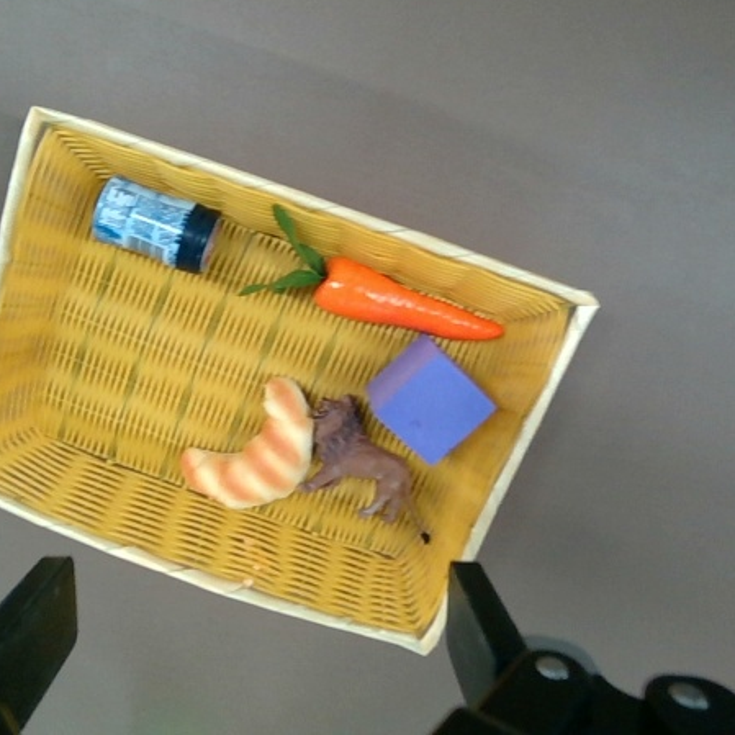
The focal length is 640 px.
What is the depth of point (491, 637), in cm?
11.5
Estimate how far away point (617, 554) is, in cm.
52.0
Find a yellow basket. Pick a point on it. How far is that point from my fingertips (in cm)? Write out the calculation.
Where the fingertips would meet: pixel (268, 575), depth ≈ 16.4 cm
Yellow basket: pixel (115, 359), depth ≈ 50.0 cm
Ahead = object depth - fingertip depth = 50.0 - 16.4 = 33.6 cm
Right of the fingertips ≈ -14.3 cm
Down from the fingertips ≈ -4.8 cm
Straight-line distance = √(ahead² + right² + down²) = √(33.6² + (-14.3)² + (-4.8)²) = 36.8 cm
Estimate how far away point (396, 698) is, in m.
0.559
